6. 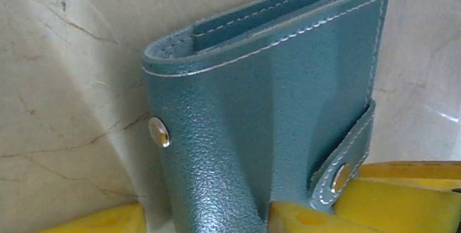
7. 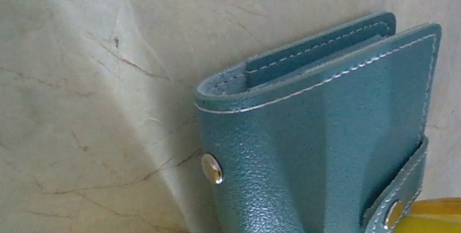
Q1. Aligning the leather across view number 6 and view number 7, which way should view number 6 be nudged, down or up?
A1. down

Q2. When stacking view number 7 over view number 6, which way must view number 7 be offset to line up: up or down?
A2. up

